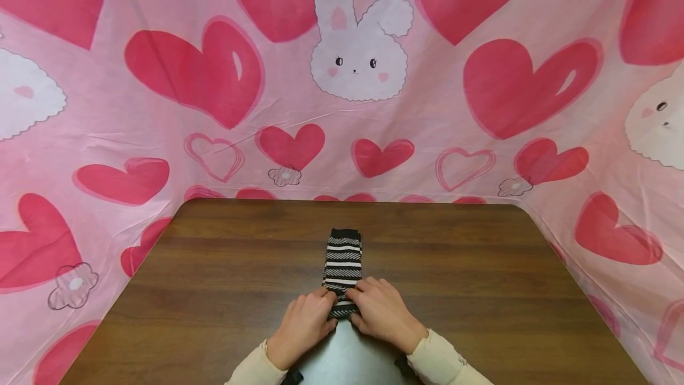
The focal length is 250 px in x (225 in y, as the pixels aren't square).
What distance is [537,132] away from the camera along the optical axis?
55.5 cm

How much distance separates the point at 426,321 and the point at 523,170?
480mm

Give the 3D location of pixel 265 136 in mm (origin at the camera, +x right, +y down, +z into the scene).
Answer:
(-175, -139, 563)

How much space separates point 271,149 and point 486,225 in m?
0.612

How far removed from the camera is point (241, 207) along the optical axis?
0.723 meters

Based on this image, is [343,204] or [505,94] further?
[343,204]

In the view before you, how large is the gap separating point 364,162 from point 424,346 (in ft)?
1.388

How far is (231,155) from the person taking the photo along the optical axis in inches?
24.21

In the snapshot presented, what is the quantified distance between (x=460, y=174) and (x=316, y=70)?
45.8 centimetres

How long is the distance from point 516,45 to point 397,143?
277 mm

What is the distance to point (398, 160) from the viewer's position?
0.621 metres

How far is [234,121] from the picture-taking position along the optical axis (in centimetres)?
53.8

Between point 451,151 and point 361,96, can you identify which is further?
point 451,151

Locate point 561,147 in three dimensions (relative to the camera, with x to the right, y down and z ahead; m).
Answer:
(0.510, -0.113, 0.579)

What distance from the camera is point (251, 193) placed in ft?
2.377

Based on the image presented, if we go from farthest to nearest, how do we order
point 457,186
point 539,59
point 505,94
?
point 457,186 → point 505,94 → point 539,59

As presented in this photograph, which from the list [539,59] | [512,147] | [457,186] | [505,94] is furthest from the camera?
[457,186]

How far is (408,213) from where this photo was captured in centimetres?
70.7

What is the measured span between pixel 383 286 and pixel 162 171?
0.552 meters

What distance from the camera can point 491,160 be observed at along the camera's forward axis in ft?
2.037

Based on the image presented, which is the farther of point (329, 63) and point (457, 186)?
point (457, 186)

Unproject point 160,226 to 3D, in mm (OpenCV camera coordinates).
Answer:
(-475, 102, 645)

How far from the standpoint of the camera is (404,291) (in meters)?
0.542
